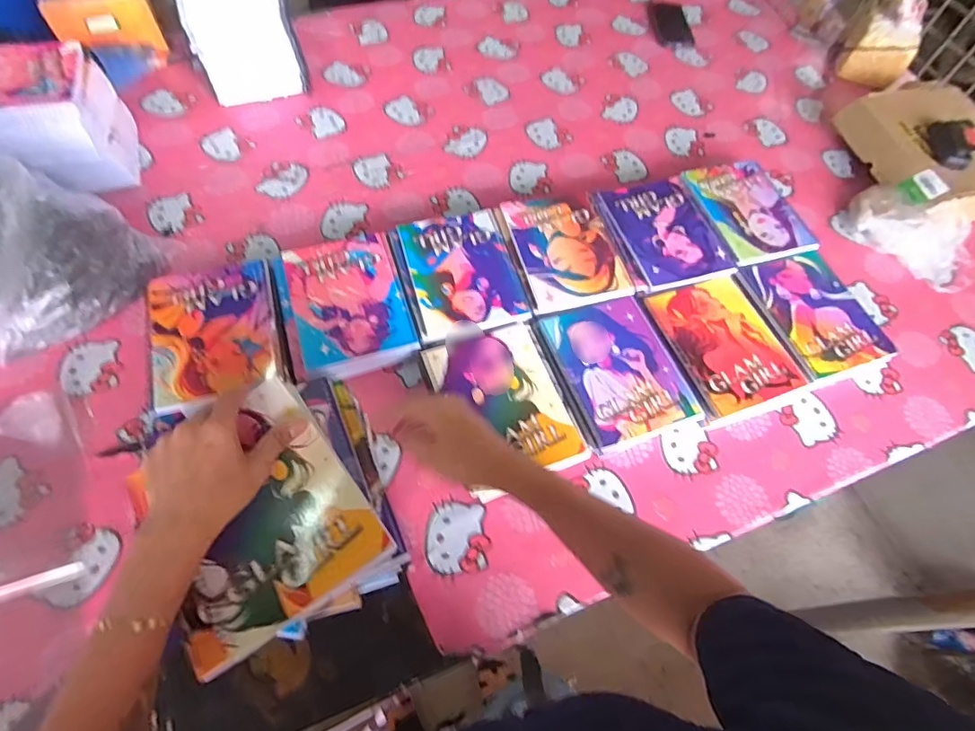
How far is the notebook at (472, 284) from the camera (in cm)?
73.2
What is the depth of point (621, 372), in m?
0.673
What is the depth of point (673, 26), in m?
1.142
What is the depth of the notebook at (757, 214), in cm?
83.3
